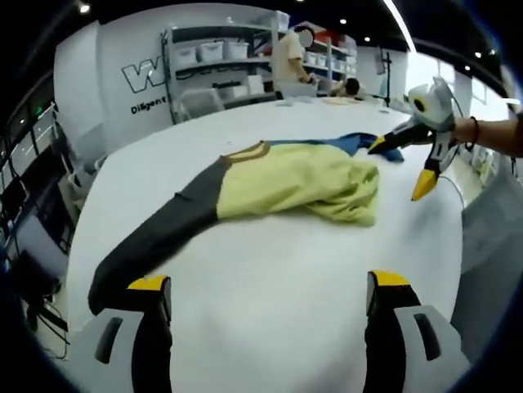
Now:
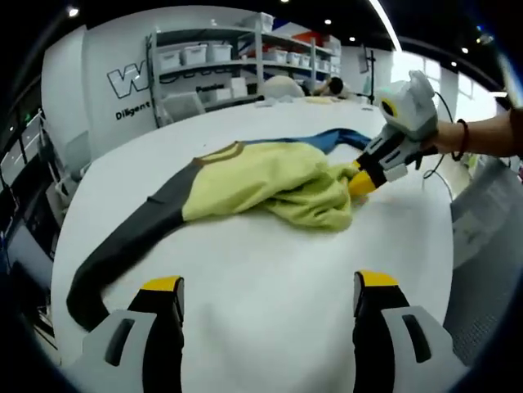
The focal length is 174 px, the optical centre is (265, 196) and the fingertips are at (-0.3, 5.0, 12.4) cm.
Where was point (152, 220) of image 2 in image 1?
[184, 217]
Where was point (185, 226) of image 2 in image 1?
[220, 223]
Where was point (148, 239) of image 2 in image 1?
[181, 235]
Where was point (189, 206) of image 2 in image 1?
[222, 204]
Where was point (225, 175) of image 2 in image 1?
[255, 175]
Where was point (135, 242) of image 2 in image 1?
[166, 238]
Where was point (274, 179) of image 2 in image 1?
[308, 181]
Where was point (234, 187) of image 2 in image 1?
[268, 187]
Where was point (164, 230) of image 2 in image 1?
[198, 227]
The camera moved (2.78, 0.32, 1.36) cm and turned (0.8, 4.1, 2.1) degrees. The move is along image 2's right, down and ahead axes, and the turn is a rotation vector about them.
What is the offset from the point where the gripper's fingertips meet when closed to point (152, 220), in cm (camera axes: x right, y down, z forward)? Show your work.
Same point in image 1: (184, 217)
Lens distortion: too large to triangulate
Depth ≈ 20.4 cm
Right of the camera ≈ -15.7 cm
Down from the camera ≈ 3.4 cm
From the fingertips = (right, down, depth) - fingertips = (-15.7, 3.4, 20.4) - (-0.3, 5.0, 12.4) = (-15.4, -1.6, 8.0) cm
Between the fingers? no
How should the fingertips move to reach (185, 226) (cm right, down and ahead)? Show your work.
Same point in image 1: (220, 223)
Lens distortion: too large to triangulate
Depth ≈ 21.2 cm
Right of the camera ≈ -10.6 cm
Down from the camera ≈ 4.0 cm
From the fingertips = (right, down, depth) - fingertips = (-10.6, 4.0, 21.2) - (-0.3, 5.0, 12.4) = (-10.3, -1.0, 8.8) cm
Between the fingers? no
